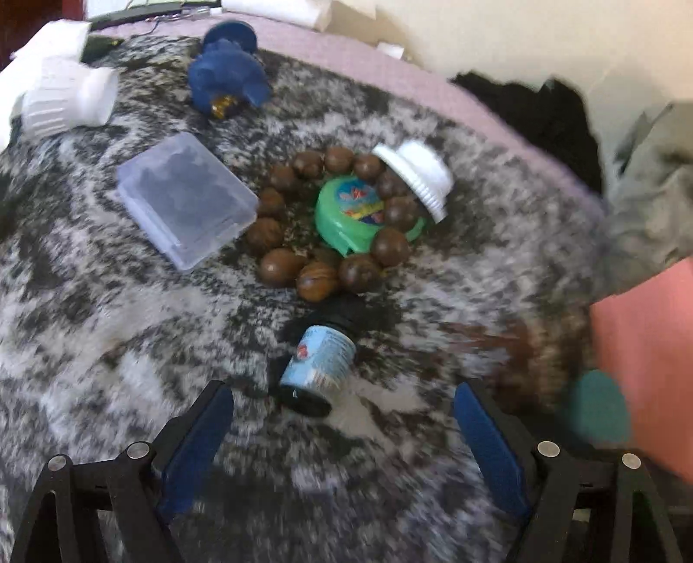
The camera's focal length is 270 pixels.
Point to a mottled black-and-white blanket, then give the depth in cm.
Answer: 108,312, 10.6 centimeters
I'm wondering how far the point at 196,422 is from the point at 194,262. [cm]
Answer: 7.8
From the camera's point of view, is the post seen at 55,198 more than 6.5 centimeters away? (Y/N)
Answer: Post not found.
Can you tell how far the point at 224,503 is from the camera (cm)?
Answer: 9.2
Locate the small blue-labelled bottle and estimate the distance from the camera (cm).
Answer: 318,362, 11.6 centimeters
